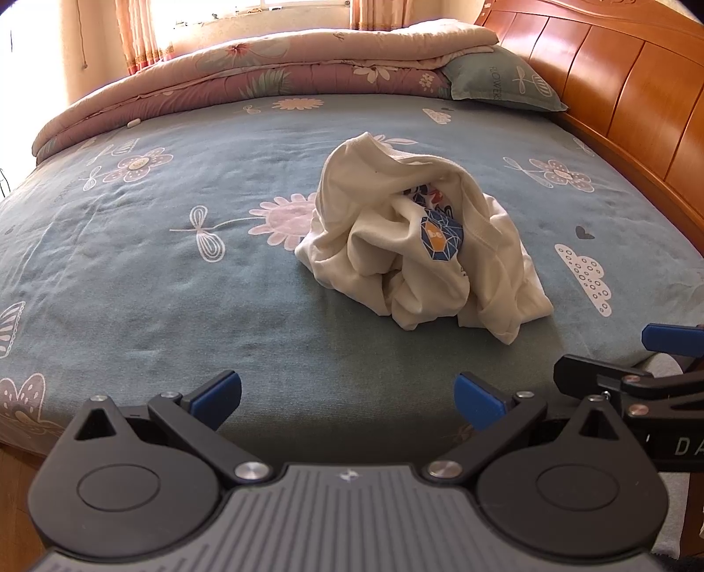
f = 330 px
[request] What distance is the cream sweatshirt @ (422, 246) from the camera at in cm? Just the number.
[reply] 24.2
[request] What is the depth value of the folded floral quilt @ (247, 74) in cm? Just the number.
[reply] 84.7
[request] Which is closest to the camera between the point at (399, 37) and the blue flowered bed sheet @ (175, 281)?
[reply] blue flowered bed sheet @ (175, 281)
[request] Depth-wise, which is further back, the point at (215, 216) or the blue pillow @ (502, 79)?
[reply] blue pillow @ (502, 79)
[request] What depth does the camera see the point at (114, 97) at in cm? Just the number.
[reply] 79.5
